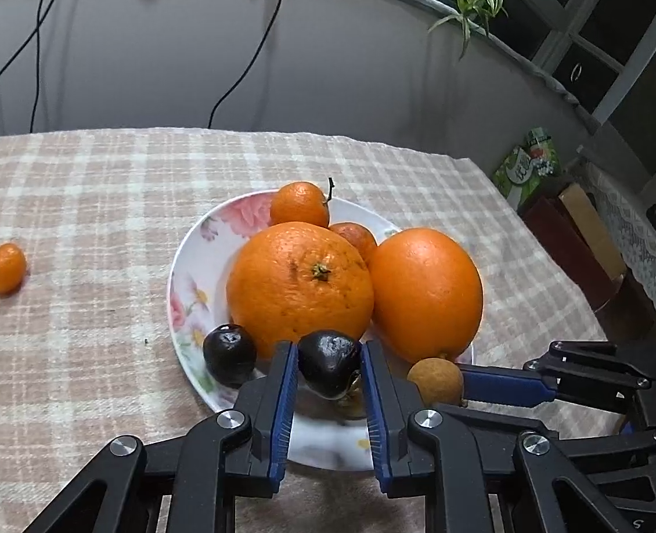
From this vantage point, how far off is pixel (x=172, y=244)? Use a full sentence. -> Seen from the camera, pixel (x=172, y=244) lies at a depth of 212 mm.
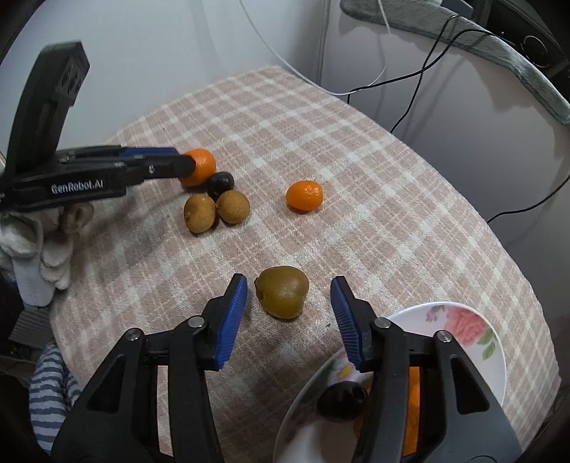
From this vantage point, how far off is pixel (x=257, y=197)? Use a full sentence. -> Seen from the camera, pixel (x=257, y=197) lies at a depth of 182 mm.
